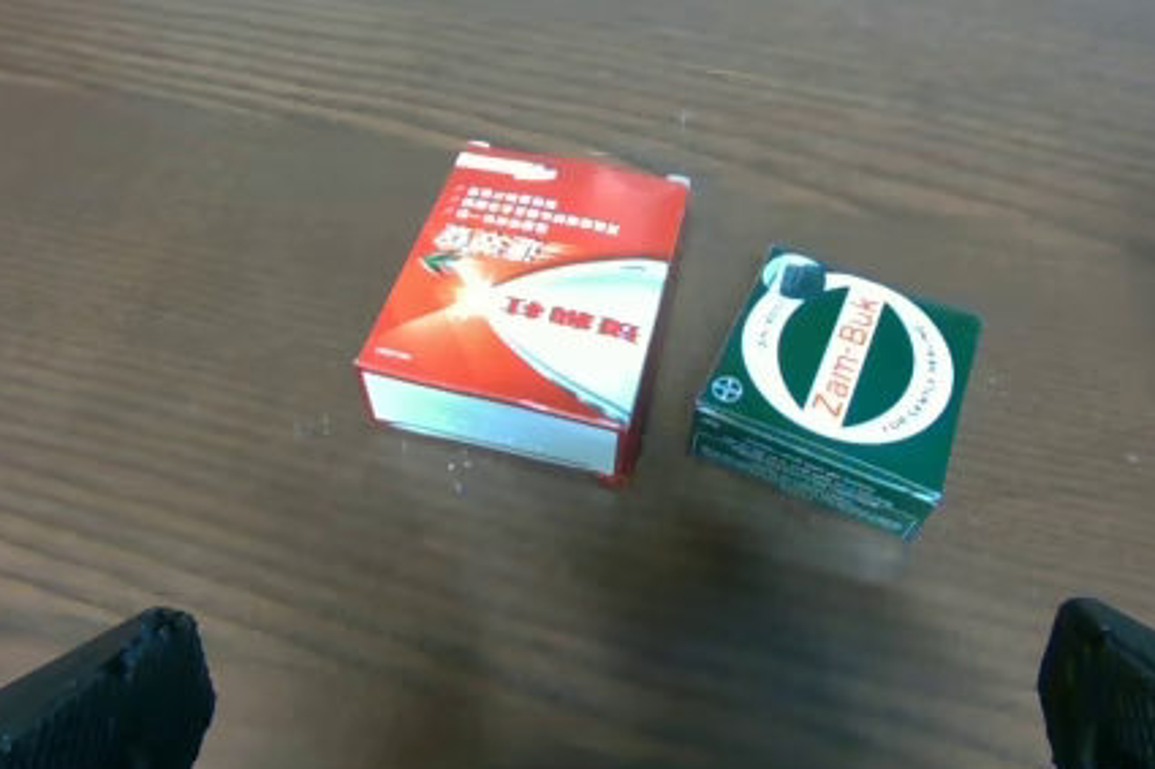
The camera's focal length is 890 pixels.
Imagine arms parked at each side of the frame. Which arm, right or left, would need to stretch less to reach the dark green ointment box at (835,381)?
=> right
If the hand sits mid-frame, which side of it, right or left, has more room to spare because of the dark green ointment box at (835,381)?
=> left
